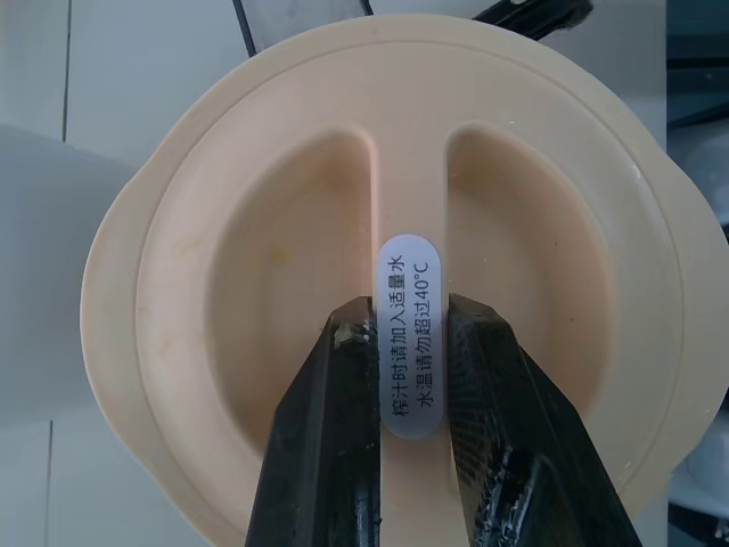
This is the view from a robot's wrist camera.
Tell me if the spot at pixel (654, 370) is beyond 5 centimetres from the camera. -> Yes.
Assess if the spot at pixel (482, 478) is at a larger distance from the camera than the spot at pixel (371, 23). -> No.
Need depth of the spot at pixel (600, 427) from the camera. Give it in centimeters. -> 9.6 centimetres.
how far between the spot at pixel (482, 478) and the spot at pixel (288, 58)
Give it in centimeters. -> 9.2 centimetres.
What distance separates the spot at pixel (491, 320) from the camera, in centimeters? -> 8.3 centimetres.
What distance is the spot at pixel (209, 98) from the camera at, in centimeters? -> 10.0 centimetres.
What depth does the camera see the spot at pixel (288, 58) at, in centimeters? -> 10.0 centimetres.
